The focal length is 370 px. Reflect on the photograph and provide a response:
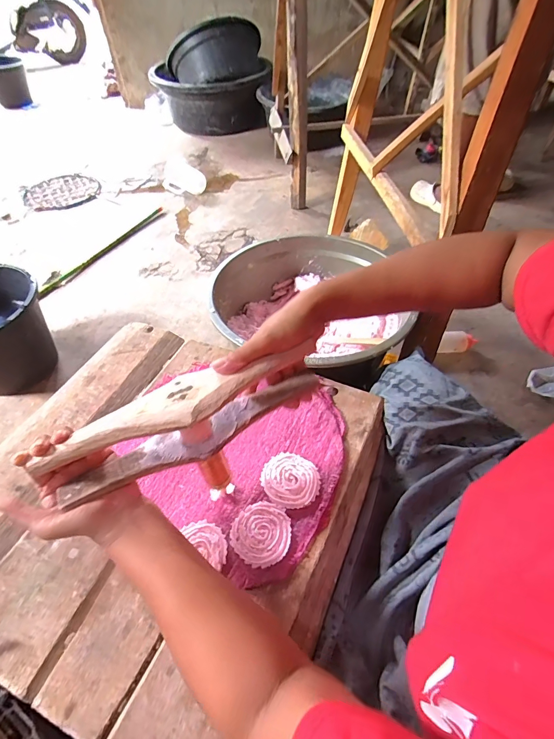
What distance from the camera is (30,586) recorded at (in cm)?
43.5

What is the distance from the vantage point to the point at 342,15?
2053mm

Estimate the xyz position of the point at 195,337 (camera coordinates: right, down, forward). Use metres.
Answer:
(-0.257, -0.102, 1.155)

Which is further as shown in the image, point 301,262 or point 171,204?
point 171,204

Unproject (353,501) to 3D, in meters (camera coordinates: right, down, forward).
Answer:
(0.105, 0.181, 0.507)

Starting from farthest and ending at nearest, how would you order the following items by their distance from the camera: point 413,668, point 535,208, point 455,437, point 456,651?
point 535,208
point 455,437
point 413,668
point 456,651

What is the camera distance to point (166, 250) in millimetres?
1461

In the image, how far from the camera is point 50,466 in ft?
1.084

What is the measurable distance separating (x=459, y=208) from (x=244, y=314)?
49.3cm

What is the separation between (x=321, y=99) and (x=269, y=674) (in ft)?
8.326

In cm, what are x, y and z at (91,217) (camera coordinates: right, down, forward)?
(-85.2, -69.9, 169.2)

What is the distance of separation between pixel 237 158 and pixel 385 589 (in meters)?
2.102

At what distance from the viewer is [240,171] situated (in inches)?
74.52

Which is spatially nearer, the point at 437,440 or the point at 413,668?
the point at 413,668

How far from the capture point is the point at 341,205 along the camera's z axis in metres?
1.163

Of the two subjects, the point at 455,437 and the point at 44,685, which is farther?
the point at 455,437

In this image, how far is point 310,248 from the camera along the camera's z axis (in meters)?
0.887

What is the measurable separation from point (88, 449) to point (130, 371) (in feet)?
1.070

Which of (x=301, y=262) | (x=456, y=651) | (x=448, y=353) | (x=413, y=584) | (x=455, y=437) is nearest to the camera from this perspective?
(x=456, y=651)

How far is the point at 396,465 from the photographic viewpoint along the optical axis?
57.2 centimetres

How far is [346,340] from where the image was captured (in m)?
0.735

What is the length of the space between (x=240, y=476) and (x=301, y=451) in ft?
0.311

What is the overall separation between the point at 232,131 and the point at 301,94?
35.91 inches
